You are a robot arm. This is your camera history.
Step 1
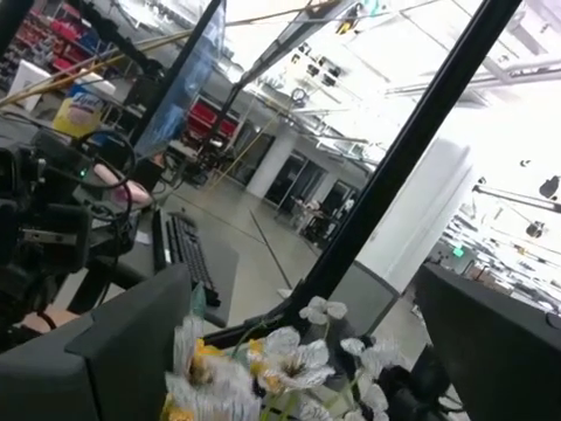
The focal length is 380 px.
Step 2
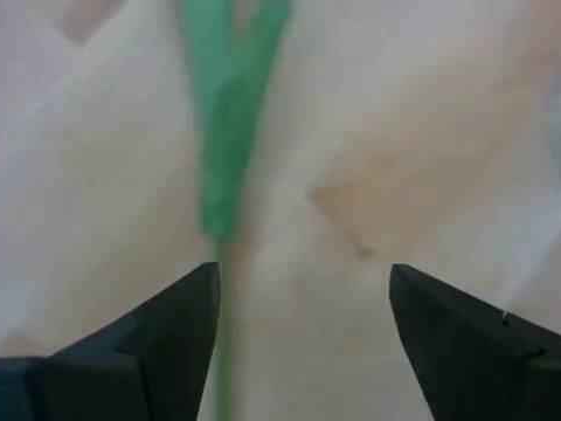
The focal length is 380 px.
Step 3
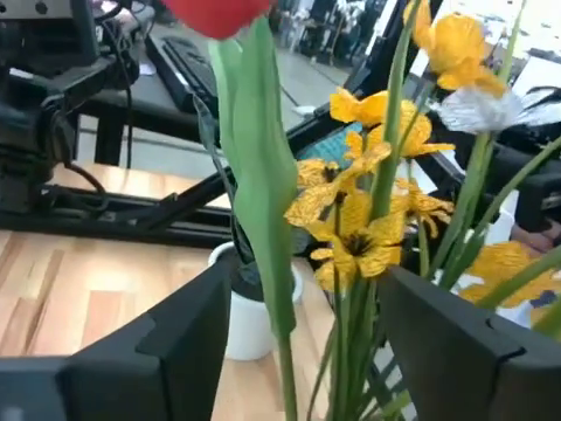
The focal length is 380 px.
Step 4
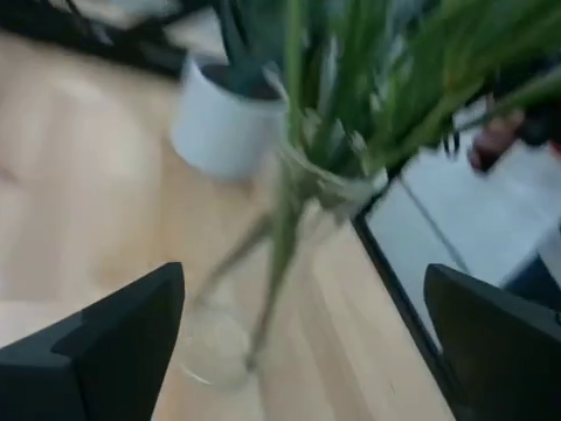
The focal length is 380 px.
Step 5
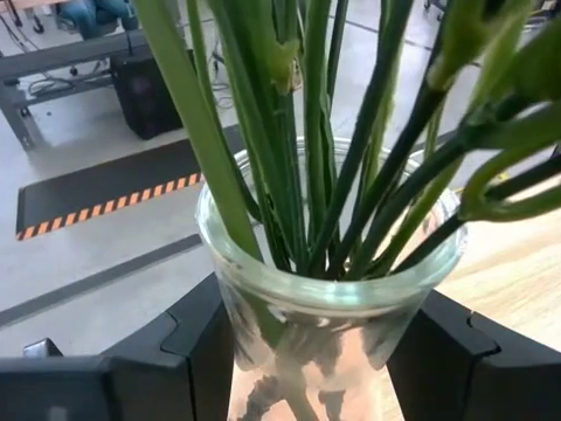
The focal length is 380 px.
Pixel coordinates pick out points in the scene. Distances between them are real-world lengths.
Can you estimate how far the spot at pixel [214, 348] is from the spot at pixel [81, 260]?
around 1.914 m
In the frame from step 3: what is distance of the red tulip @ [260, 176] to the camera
around 0.120 m
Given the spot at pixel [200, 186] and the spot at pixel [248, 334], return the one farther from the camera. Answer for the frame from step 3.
the spot at pixel [200, 186]
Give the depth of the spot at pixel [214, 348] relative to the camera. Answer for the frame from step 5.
around 0.073 m
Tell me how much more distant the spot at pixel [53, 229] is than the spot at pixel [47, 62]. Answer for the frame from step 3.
around 0.153 m
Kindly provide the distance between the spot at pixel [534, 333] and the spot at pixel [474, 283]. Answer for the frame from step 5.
around 0.047 m
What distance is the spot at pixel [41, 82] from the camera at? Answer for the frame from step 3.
around 0.341 m
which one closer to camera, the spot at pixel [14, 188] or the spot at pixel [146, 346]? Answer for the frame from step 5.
the spot at pixel [146, 346]
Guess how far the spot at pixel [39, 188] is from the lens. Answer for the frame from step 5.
around 2.249 m
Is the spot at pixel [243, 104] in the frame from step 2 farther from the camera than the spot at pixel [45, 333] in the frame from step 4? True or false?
true
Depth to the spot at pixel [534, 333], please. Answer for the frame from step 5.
around 0.234 m
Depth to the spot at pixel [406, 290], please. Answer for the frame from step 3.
around 0.088 m
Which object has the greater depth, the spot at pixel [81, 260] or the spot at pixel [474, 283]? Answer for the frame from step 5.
the spot at pixel [81, 260]
